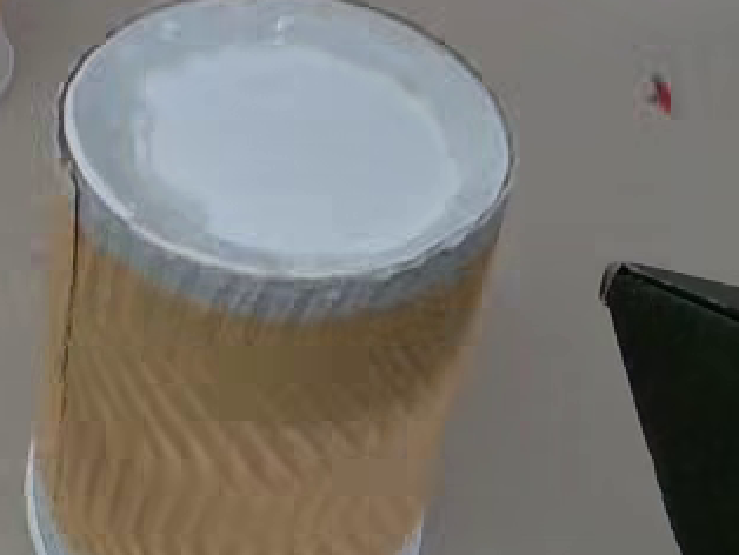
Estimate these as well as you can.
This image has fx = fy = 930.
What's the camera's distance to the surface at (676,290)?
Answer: 9.5 cm
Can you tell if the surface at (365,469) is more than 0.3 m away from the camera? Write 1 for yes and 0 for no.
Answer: 0
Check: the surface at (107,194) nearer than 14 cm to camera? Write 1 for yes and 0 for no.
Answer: 1
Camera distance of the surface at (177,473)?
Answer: 11.1 cm
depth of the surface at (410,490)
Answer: 13.4 cm
